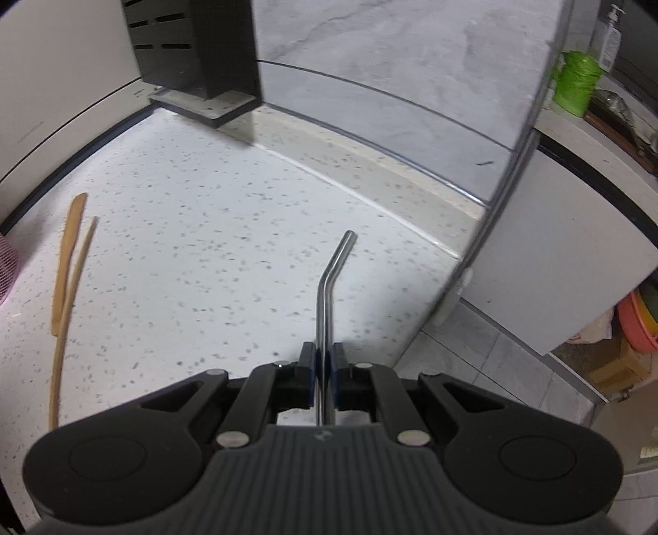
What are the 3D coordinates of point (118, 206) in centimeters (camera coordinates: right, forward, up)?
(-18.6, 22.5, 6.6)

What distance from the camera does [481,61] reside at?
10.7cm

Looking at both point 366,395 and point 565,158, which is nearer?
point 366,395

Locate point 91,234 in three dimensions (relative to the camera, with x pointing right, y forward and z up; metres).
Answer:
(-0.203, 0.206, 0.039)

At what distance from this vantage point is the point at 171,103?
0.790ft

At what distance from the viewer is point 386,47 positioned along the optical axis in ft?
0.439

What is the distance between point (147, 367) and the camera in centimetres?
15.0

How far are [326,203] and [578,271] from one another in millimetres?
705

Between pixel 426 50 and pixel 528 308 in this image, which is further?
pixel 528 308

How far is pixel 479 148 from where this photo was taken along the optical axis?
5.63 inches

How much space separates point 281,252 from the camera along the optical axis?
7.63 inches

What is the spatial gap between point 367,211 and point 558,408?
1.074m

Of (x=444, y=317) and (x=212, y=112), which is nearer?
(x=212, y=112)

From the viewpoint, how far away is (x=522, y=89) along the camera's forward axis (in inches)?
4.07

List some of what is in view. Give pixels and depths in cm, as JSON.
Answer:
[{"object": "speckled tabletop", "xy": [198, 247], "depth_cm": 19.7}, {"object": "bent metal straw", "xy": [324, 288], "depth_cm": 17.8}]

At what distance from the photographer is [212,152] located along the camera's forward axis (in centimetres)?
26.0

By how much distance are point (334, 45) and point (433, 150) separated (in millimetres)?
92

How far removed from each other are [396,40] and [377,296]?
149 millimetres
